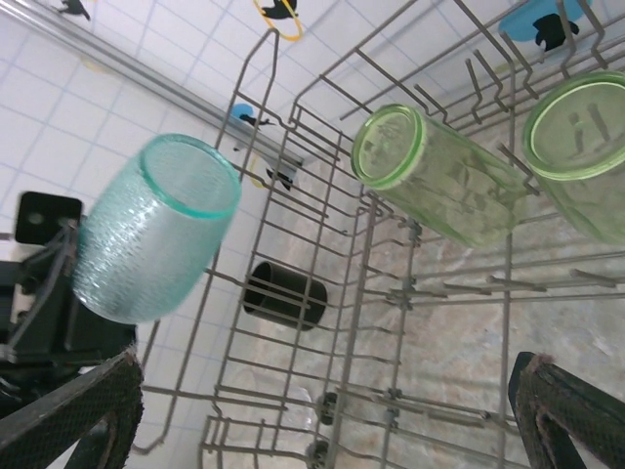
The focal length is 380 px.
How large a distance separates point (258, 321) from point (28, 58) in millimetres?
595

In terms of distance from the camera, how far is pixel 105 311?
8.30 inches

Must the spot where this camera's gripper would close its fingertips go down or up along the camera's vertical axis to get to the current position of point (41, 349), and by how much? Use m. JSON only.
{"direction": "down", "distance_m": 0.031}

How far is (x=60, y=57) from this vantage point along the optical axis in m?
0.656

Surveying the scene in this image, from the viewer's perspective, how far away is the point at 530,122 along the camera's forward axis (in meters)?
0.231

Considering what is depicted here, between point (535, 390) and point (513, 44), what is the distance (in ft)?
1.567

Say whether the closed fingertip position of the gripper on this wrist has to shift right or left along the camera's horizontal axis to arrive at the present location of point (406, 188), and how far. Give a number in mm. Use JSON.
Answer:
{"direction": "right", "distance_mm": 60}

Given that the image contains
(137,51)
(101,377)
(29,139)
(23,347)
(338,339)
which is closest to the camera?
(101,377)

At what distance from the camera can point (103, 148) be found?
686mm

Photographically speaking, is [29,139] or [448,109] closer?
[448,109]

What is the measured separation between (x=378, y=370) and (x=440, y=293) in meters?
0.114

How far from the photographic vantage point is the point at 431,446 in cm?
34.6

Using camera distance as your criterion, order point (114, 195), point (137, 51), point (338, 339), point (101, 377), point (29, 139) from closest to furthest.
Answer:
point (101, 377), point (114, 195), point (338, 339), point (29, 139), point (137, 51)

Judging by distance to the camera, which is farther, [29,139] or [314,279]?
[29,139]

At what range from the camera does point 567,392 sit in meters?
0.072

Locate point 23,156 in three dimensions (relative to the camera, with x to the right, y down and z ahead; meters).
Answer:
(-0.481, -0.129, 0.621)

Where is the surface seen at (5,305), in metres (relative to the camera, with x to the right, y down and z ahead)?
(-0.192, 0.043, 0.233)

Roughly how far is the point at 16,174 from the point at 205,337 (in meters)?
0.432

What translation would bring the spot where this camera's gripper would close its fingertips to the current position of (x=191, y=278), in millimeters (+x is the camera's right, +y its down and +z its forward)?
(-71, -10, 118)

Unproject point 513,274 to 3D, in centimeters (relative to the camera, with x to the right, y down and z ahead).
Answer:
(17.9, 3.5, 34.6)

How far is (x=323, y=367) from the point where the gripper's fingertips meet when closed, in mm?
439

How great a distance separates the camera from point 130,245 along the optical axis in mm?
186

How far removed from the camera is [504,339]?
32.8cm

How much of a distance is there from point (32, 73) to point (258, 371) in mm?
627

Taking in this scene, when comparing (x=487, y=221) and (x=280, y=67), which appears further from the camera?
(x=280, y=67)

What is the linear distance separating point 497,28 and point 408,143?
0.296 m

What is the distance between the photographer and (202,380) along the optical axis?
0.758 meters
